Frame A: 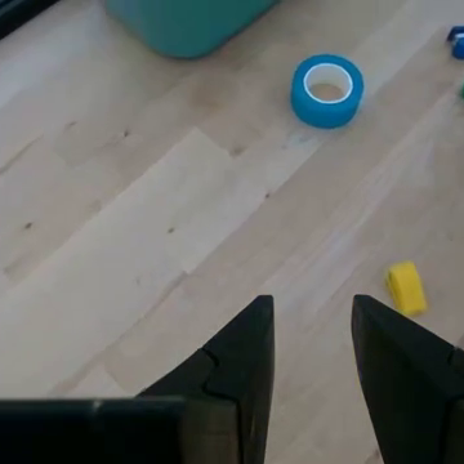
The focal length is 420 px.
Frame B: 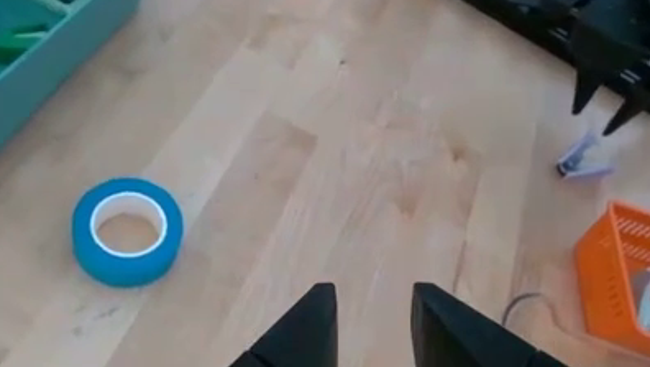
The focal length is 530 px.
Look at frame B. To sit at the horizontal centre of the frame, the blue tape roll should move right.
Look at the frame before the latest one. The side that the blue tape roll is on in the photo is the right.
